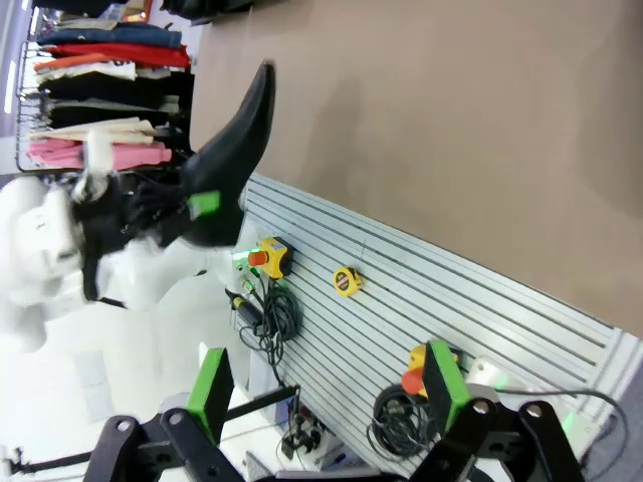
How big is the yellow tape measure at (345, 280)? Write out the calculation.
Physical size ≈ 5.9 cm
Edges: (340, 267), (352, 294)
Apparent size = √((352 − 340)² + (294 − 267)²) = 30 px
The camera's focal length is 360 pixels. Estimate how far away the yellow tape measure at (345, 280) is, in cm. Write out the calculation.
Distance from the camera = focal length × physical size / apparent size = 360 × 5.9 / 30 = 70.8 cm
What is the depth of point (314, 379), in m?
0.897
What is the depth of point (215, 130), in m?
0.850
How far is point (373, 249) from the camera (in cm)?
69.9
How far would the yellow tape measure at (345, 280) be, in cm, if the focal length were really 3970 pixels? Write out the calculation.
Distance from the camera = focal length × physical size / apparent size = 3970 × 5.9 / 30 = 780.8 cm
